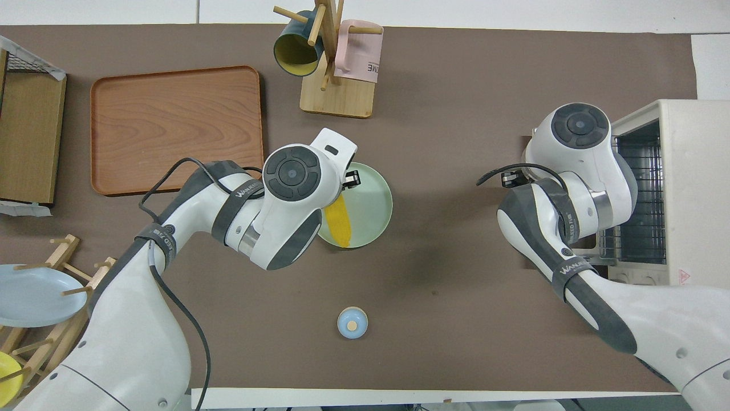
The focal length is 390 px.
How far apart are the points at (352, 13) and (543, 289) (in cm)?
74.5
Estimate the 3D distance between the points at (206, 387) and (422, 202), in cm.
59.4
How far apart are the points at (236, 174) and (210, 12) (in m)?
0.574
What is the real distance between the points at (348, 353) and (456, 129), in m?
0.539
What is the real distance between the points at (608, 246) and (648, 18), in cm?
53.8
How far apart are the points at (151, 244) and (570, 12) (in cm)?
96.9
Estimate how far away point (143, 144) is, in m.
0.852
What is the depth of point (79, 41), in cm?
88.5
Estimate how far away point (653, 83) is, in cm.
87.9
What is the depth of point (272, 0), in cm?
88.9
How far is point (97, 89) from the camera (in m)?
0.871
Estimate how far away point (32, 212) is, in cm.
84.2
